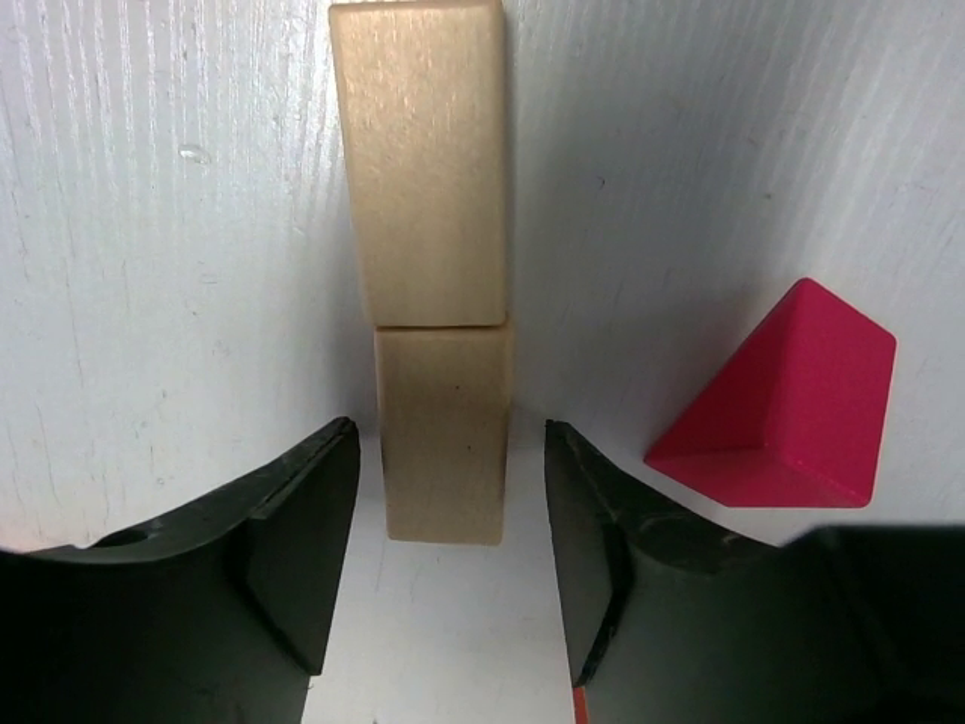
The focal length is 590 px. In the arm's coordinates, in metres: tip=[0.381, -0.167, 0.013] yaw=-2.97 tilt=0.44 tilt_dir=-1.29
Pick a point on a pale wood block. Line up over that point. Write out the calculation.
Pale wood block: at (419, 67)
Going straight down, the gripper lands at: (449, 434)
Gap right in the image ≈ -0.003 m
Gap up in the image ≈ 0.083 m
Image right, in the arm's axes = (cos(yaw), sin(yaw)) = (cos(-2.97), sin(-2.97)) = (-0.985, -0.171)
Image up, in the arm's axes = (-sin(yaw), cos(yaw)) = (0.171, -0.985)
Move = gap right × image right + gap up × image up = -0.003 × (-0.985, -0.171) + 0.083 × (0.171, -0.985) = (0.017, -0.081) m
Goal = tip + move = (0.381, -0.167) + (0.017, -0.081) = (0.398, -0.248) m
Length of the move = √(0.017² + (-0.081)²) = 0.083 m
Lined up before moving (within 0.02 m)? 0.083 ≥ 0.02, so no
